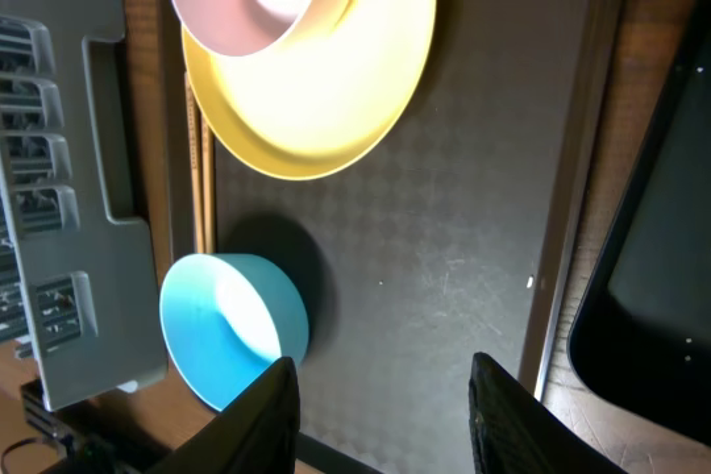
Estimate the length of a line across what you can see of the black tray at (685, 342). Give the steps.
Actual size: about 16.6 cm
Edges: (684, 36), (684, 433)
Apparent size = 433 - 36 = 397 px
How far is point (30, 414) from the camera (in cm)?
56.4
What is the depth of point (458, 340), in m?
0.257
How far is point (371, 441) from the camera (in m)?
0.307
